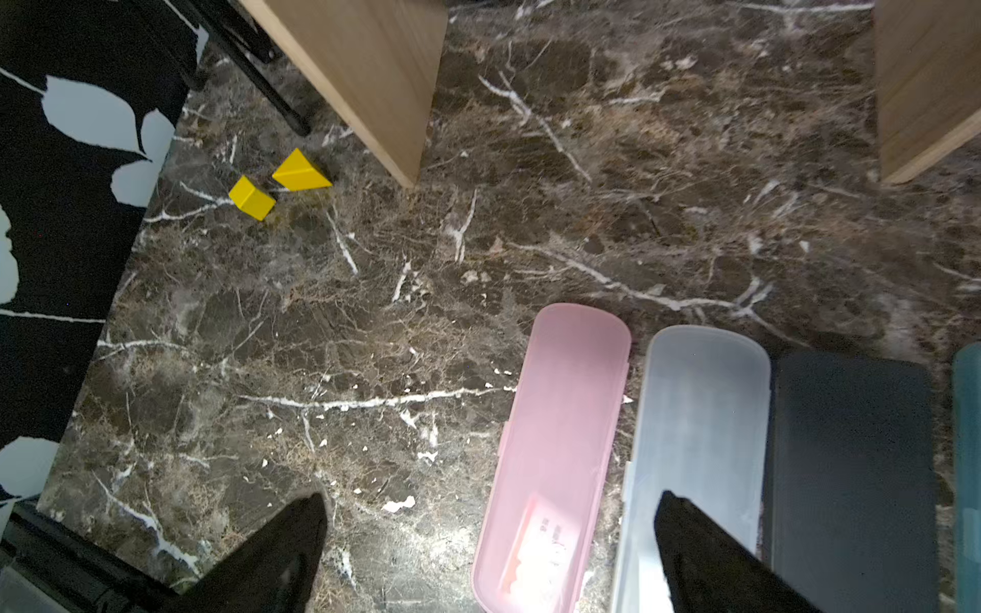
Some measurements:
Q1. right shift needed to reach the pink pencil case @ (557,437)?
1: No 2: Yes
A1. 2

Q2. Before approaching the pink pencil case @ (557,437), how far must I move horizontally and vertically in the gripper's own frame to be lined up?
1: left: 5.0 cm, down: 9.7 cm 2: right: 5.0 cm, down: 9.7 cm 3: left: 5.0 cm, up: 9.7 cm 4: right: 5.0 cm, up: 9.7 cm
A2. 2

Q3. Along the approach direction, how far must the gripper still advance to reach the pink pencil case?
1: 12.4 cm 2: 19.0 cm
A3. 1

